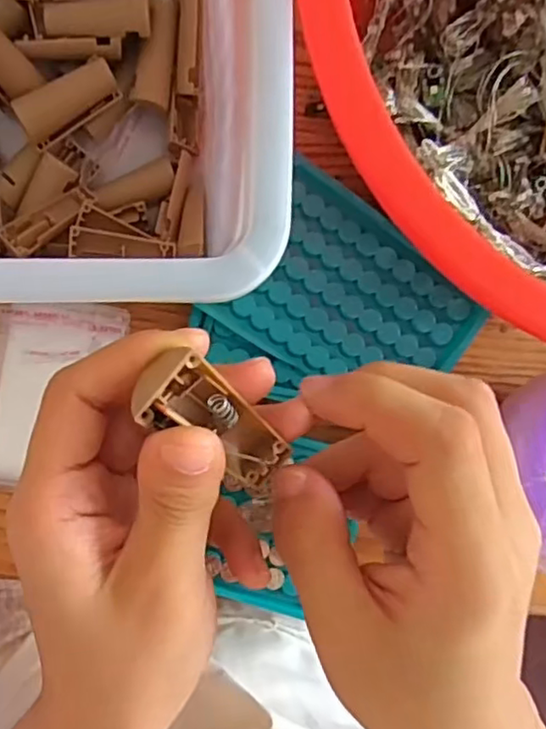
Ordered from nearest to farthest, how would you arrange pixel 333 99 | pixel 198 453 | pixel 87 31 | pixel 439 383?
1. pixel 198 453
2. pixel 439 383
3. pixel 333 99
4. pixel 87 31

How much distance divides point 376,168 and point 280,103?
43mm

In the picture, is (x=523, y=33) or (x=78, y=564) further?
(x=523, y=33)

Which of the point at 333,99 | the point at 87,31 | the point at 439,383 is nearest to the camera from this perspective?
the point at 439,383

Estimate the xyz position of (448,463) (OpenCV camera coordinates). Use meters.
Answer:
(0.039, 0.023, 0.145)

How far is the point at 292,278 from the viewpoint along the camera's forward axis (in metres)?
0.34

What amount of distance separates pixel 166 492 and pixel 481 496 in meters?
0.07

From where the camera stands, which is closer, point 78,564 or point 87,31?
point 78,564

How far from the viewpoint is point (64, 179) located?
316 mm

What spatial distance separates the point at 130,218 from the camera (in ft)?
1.06

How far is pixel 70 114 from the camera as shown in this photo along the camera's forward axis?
315 mm

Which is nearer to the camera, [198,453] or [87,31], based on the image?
[198,453]

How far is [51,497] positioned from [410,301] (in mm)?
239

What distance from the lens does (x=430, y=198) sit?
253 millimetres

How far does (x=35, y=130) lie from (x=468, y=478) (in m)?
0.27

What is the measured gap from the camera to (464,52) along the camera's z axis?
0.33 meters

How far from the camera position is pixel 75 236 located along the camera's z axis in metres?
0.30

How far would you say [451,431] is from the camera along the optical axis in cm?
14.7

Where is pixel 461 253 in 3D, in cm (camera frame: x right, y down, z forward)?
(7.0, -4.0, 25.5)

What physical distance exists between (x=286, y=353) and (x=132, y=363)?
7.14 inches

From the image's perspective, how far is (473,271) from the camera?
0.843 ft

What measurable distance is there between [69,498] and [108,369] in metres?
0.03

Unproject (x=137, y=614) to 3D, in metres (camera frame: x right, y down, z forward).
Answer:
(-0.034, 0.063, 0.150)
